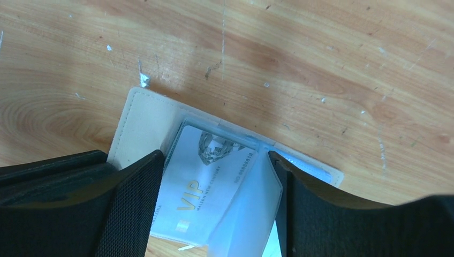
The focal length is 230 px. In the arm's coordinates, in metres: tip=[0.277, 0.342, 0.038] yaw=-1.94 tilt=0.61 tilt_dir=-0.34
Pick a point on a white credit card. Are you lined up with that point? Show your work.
White credit card: pixel (206, 179)
Spot straight below the gripper: (215, 155)
Error right in the image ≈ -0.006 m
Error up in the image ≈ -0.018 m
Image right, in the arm's axes = (cos(yaw), sin(yaw)) = (cos(-1.94), sin(-1.94)) = (-0.361, -0.933)
Image up, in the arm's axes = (-sin(yaw), cos(yaw)) = (0.933, -0.361)
Move = error right · image right + error up · image up = -0.006 · (-0.361, -0.933) + (-0.018) · (0.933, -0.361) = (-0.015, 0.012) m
Goal = tip + move = (0.277, 0.342) + (-0.015, 0.012) = (0.262, 0.354) m
Distance to move = √((-0.015)² + 0.012²) = 0.019 m
Lined up (within 0.02 m)? 0.019 < 0.02, so yes
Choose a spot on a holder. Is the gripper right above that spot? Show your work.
Holder: pixel (143, 122)
Spot straight below the gripper: (215, 155)
Error right in the image ≈ -0.045 m
Error up in the image ≈ 0.022 m
Image right, in the arm's axes = (cos(yaw), sin(yaw)) = (cos(-1.94), sin(-1.94)) = (-0.361, -0.933)
Image up, in the arm's axes = (-sin(yaw), cos(yaw)) = (0.933, -0.361)
Move = error right · image right + error up · image up = -0.045 · (-0.361, -0.933) + 0.022 · (0.933, -0.361) = (0.037, 0.034) m
Goal = tip + move = (0.277, 0.342) + (0.037, 0.034) = (0.314, 0.376) m
Distance to move = √(0.037² + 0.034²) = 0.050 m
Lined up (within 0.02 m)? 0.050 ≥ 0.02, so no
